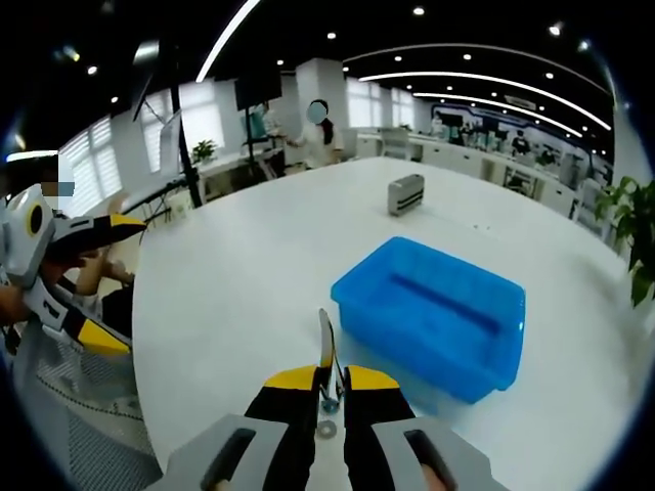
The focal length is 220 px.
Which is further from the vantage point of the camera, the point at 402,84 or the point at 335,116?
the point at 402,84

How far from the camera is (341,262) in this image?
0.30m

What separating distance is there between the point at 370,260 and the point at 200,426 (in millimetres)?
232

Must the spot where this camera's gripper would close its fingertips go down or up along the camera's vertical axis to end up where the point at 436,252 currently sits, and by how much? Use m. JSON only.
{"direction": "up", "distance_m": 0.072}

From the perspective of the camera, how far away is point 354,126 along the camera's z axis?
4.42 meters

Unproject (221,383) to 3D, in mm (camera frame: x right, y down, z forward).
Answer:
(-101, 113, 160)

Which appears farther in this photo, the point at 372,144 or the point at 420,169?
the point at 372,144

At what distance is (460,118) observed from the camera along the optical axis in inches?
133.97

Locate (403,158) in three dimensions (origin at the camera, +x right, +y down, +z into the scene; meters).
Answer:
(0.951, -1.336, 2.470)

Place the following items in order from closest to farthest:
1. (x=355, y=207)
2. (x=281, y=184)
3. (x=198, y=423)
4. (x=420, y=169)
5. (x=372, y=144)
1. (x=198, y=423)
2. (x=355, y=207)
3. (x=281, y=184)
4. (x=420, y=169)
5. (x=372, y=144)

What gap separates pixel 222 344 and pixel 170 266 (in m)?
0.24

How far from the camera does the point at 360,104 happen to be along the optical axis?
4.23 m

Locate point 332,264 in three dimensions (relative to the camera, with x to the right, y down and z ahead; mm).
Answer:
(3, 5, 300)

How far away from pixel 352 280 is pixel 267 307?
10.8 cm

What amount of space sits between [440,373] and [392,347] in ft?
0.15

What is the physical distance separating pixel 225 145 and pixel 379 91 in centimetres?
398.6

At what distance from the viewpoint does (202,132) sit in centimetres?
294.2

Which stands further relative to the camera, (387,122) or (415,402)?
(387,122)

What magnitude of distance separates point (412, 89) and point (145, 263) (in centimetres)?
644.7

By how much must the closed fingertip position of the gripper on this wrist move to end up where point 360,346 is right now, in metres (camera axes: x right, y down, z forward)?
(0.025, 0.018, 0.067)

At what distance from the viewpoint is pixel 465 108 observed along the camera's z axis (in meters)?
3.46

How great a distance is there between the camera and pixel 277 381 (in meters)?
0.08

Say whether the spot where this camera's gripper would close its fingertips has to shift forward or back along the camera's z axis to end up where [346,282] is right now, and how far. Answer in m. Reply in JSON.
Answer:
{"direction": "forward", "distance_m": 0.067}

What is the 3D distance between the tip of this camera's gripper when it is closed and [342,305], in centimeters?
5.9

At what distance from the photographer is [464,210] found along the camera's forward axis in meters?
0.44

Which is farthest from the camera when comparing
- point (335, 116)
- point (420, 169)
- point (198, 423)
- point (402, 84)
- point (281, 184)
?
point (402, 84)

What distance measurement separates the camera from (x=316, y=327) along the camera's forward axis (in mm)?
214
